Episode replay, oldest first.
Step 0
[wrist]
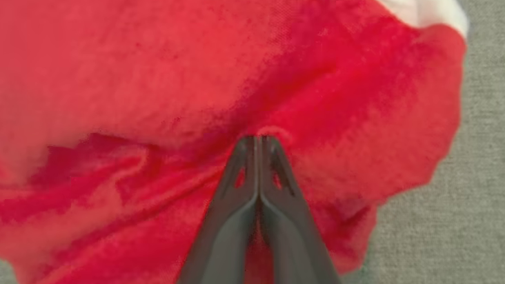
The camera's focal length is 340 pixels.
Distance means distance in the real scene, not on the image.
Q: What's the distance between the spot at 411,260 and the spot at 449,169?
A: 0.034 m
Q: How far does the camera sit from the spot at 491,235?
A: 0.111 m
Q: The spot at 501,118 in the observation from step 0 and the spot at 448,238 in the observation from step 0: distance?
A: 0.047 m
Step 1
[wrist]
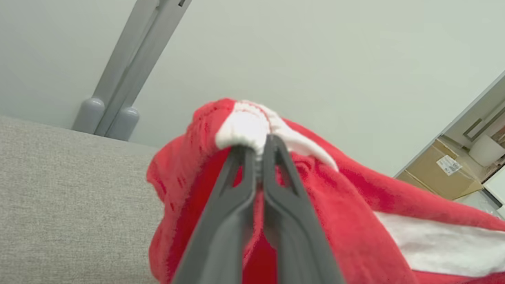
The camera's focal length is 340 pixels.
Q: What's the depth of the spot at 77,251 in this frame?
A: 0.247 m
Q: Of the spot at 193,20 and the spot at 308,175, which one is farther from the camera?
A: the spot at 193,20
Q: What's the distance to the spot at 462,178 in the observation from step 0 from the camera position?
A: 0.116 m
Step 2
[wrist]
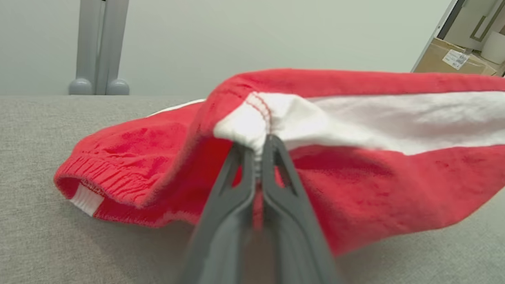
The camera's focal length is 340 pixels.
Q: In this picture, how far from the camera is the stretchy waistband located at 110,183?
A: 0.187 m
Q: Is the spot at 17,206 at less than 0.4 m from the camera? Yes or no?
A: yes
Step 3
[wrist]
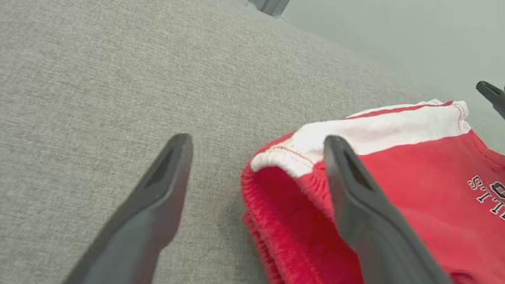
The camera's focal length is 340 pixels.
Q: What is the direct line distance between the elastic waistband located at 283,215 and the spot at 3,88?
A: 0.148 m
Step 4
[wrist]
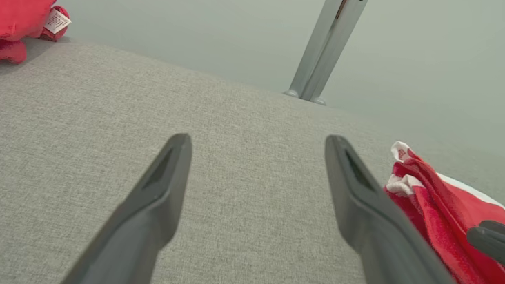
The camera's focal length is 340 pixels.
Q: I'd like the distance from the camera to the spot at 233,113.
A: 0.362 m
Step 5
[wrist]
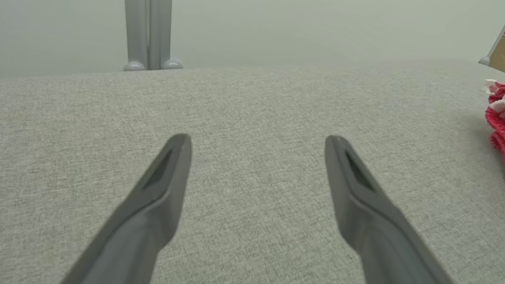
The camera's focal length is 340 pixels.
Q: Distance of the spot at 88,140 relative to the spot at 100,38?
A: 0.413 m
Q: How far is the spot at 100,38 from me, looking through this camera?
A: 0.557 m
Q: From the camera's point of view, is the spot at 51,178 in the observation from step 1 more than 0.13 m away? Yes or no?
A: yes
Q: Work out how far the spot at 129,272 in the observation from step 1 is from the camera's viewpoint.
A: 0.258 m
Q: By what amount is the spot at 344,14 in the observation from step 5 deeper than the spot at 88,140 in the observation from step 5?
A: 0.510 m
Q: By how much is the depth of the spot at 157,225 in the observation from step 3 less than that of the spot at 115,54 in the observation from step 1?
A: 0.509 m
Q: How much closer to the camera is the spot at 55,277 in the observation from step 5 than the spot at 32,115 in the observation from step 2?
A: 0.160 m
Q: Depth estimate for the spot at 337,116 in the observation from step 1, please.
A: 0.917 m
